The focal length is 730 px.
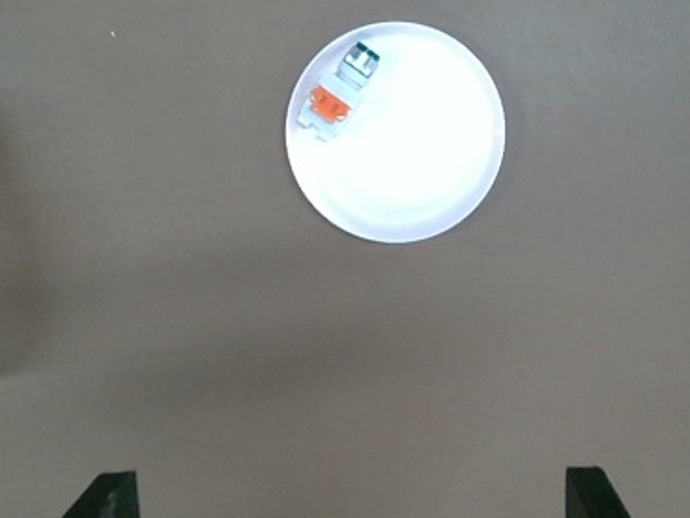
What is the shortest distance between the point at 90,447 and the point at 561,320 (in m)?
0.447

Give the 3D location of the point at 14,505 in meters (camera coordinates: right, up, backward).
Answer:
(-0.309, -0.231, -0.714)

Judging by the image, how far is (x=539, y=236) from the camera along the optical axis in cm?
62.4

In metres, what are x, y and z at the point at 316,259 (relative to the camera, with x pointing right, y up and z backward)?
(-0.024, 0.001, -0.646)

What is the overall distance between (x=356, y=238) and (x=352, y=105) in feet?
0.386

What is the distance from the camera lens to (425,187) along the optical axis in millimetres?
623

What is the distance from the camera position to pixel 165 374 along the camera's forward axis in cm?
67.8

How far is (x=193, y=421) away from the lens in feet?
2.241

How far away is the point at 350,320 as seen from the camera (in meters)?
0.653

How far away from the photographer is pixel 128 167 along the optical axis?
0.648 metres

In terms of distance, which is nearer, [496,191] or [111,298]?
[496,191]

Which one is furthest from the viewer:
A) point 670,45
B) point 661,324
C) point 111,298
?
point 111,298

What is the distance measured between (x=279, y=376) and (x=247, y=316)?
2.43 inches

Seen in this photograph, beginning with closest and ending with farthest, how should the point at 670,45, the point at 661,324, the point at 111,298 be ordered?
the point at 670,45, the point at 661,324, the point at 111,298

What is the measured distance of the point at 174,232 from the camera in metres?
0.654

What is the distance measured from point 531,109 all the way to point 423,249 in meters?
0.153

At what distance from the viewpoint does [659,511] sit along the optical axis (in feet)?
2.155

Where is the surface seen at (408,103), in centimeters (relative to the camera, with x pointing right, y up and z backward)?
(5.5, 13.3, -61.3)

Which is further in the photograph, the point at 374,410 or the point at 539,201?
the point at 374,410

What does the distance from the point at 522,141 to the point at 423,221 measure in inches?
4.34

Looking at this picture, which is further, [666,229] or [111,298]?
[111,298]

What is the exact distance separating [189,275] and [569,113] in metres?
0.362

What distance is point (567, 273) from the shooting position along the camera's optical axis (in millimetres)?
627
